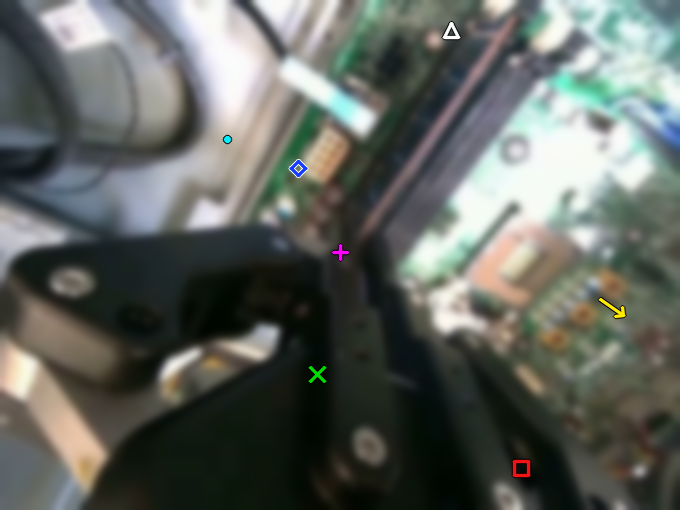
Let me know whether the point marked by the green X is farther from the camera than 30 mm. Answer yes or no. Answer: yes
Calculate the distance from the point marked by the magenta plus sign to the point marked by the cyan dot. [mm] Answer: 83
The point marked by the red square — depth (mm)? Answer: 89
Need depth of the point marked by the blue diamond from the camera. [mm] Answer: 170
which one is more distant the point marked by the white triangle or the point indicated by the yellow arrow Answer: point indicated by the yellow arrow
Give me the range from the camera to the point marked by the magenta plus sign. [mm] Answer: 129
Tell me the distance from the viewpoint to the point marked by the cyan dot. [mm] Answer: 178
